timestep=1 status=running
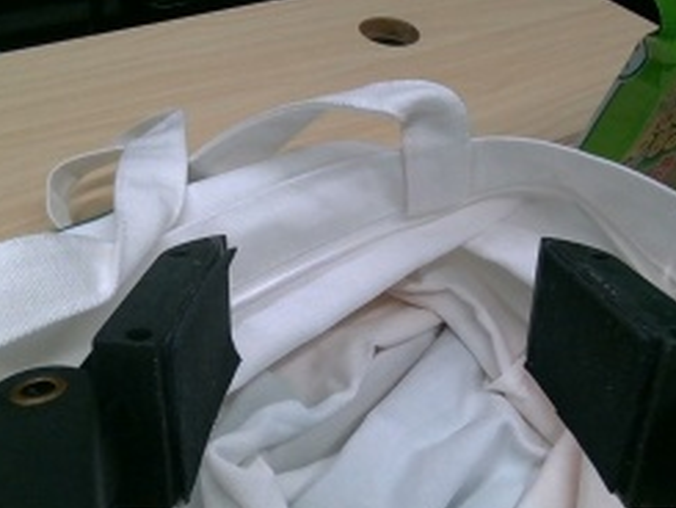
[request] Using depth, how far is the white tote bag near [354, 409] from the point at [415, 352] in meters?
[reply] Estimated: 0.039 m.
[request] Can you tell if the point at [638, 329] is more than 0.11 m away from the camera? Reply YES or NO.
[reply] NO
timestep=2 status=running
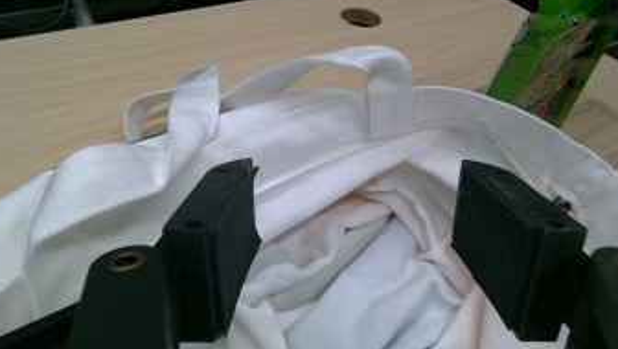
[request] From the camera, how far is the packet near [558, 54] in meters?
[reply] It's 0.218 m away.
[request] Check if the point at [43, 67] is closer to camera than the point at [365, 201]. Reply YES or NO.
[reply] NO
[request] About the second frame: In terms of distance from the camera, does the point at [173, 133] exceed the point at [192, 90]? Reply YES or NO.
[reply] NO
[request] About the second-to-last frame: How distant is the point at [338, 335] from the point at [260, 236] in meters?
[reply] Around 0.059 m.
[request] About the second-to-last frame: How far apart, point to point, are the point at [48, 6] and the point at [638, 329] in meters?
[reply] About 1.916 m, straight-line.
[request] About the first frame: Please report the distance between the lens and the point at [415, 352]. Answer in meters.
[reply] Estimated at 0.251 m.
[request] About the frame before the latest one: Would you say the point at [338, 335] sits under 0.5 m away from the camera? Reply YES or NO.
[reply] YES
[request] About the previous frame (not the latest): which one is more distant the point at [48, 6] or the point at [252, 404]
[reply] The point at [48, 6] lies farther out.
